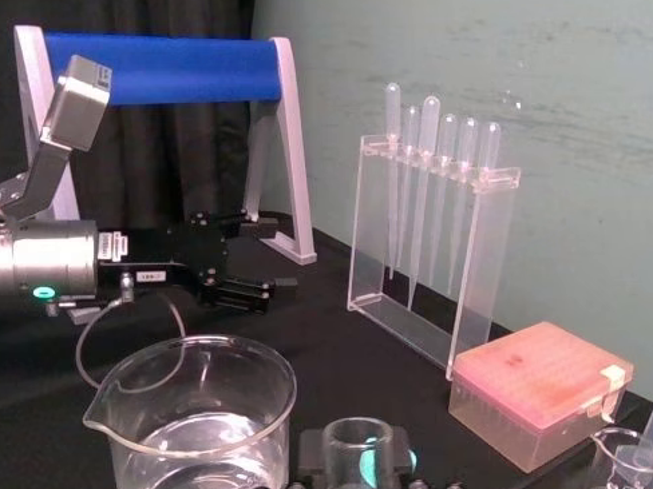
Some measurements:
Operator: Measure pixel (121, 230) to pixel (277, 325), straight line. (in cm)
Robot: About 19.9 centimetres
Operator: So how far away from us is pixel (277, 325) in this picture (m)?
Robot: About 0.547 metres
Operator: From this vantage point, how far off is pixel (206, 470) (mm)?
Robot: About 221 millimetres
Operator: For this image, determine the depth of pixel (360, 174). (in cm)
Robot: About 52.8 centimetres
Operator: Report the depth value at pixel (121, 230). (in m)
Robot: About 0.411 metres
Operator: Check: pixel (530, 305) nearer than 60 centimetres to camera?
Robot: No
